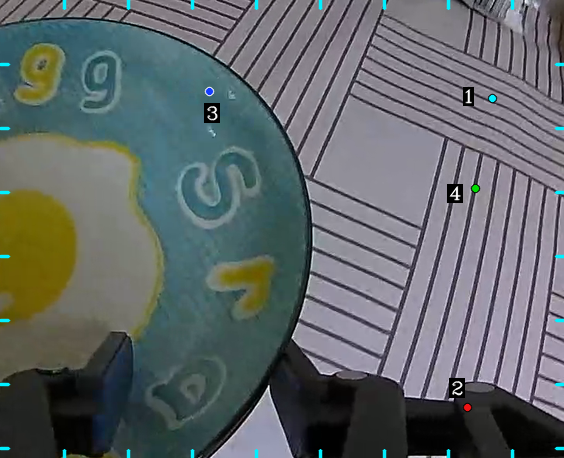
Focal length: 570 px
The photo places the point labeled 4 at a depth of 27.7 centimeters.
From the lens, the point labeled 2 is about 8.6 centimeters away.
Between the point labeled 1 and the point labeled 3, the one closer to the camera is the point labeled 3.
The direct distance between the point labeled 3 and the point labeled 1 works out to 19.6 centimeters.
